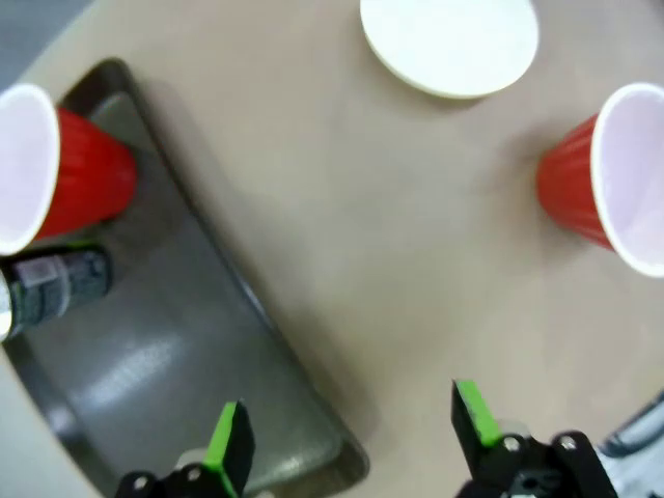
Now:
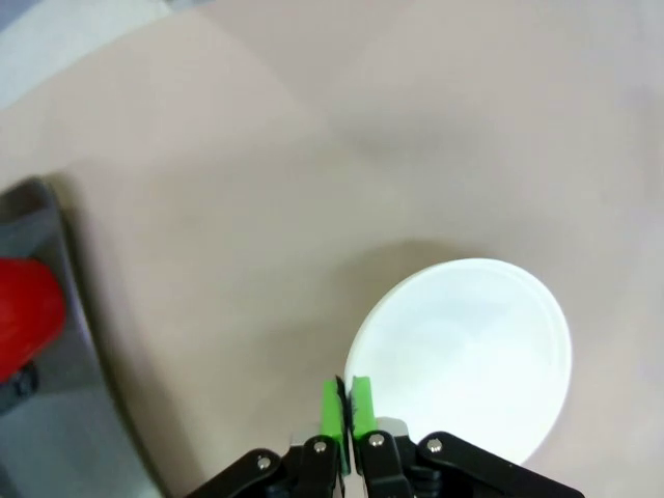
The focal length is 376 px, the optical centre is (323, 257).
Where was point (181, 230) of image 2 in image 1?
[227, 32]
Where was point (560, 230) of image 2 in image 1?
out of view
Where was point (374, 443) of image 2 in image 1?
on the gripper
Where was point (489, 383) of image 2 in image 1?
[496, 30]
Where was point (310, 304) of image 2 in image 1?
[342, 47]
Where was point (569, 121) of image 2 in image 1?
out of view
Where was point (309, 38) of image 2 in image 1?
out of view
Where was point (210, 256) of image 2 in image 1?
[254, 40]
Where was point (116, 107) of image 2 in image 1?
out of view
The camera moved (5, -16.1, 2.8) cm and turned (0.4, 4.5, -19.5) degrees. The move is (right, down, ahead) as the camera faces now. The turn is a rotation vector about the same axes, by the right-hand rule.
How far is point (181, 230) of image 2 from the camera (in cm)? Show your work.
In image 1: (227, 32)
Lens distortion: too large to triangulate
Estimated depth ≈ 19.9 cm
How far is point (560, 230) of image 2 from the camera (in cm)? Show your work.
In image 1: out of view, so can't triangulate
Estimated depth ≈ 21.0 cm
